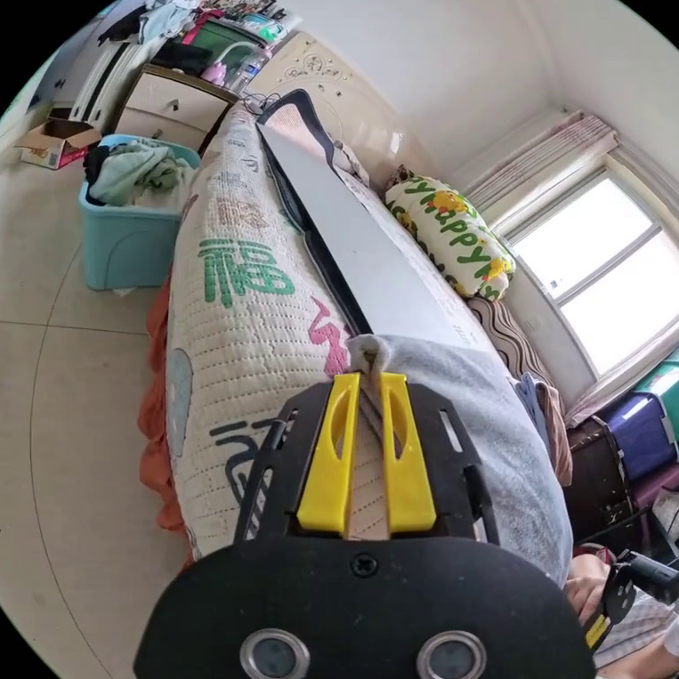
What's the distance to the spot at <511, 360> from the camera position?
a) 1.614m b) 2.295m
a
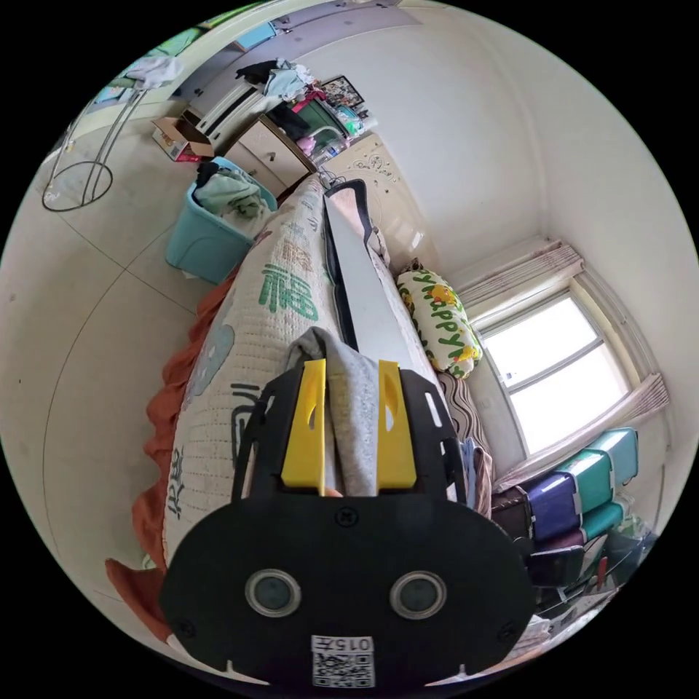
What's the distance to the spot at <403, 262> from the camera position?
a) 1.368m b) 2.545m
b
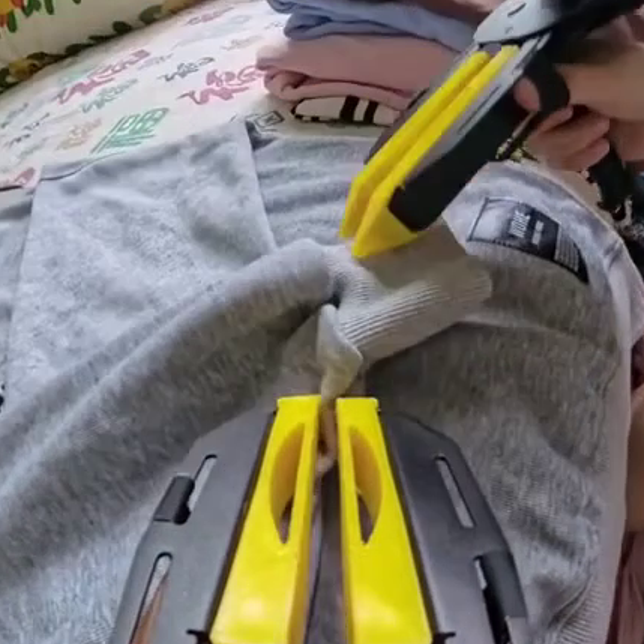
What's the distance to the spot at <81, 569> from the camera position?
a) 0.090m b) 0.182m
b
